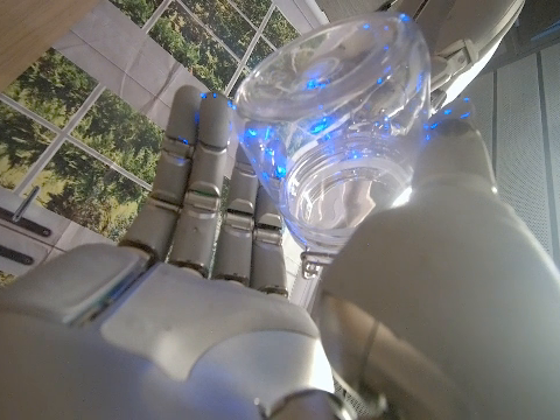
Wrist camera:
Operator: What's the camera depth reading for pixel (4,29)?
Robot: 12.8 in.
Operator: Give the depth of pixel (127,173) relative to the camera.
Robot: 19.7 in.
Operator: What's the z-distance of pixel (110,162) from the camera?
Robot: 18.9 in.
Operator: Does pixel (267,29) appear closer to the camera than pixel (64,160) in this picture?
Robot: No.
